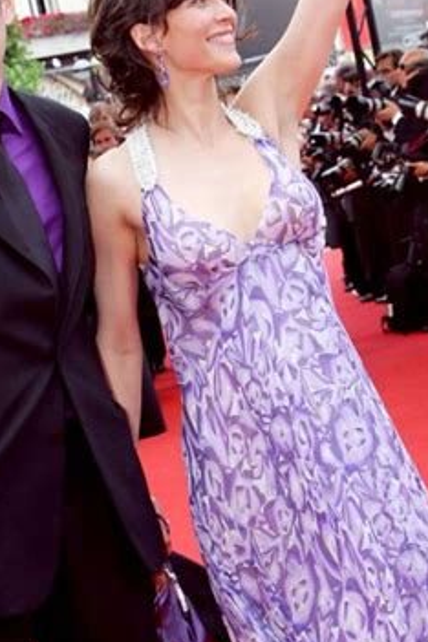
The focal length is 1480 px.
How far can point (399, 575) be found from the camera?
2.51 m

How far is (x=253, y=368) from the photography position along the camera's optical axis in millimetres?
2514

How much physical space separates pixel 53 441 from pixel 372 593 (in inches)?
24.2

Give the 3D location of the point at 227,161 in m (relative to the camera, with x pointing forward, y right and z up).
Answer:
(2.60, 0.02, 0.28)

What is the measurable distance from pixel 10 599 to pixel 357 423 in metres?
0.67

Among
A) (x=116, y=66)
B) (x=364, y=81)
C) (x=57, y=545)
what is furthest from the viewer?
(x=364, y=81)

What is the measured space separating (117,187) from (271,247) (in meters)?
0.28

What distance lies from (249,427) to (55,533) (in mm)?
431

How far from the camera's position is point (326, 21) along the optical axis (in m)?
2.65

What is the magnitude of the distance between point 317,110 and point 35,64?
16918 mm

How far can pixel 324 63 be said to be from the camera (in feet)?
9.06

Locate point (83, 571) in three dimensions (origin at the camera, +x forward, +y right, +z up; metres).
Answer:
(2.29, -0.20, -0.39)

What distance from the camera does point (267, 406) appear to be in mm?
2504

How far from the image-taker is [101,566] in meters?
2.31

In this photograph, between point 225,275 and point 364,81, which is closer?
point 225,275

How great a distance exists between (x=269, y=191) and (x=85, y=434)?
1.85ft

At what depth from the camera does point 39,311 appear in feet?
7.34

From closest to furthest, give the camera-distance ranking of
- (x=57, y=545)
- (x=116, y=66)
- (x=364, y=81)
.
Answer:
(x=57, y=545) → (x=116, y=66) → (x=364, y=81)

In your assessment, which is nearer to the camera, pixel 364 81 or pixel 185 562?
pixel 185 562

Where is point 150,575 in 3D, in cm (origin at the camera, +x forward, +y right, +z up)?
(238, -10, -41)

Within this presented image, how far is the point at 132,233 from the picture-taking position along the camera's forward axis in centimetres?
257

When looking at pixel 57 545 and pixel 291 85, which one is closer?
pixel 57 545

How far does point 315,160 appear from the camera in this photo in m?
12.1
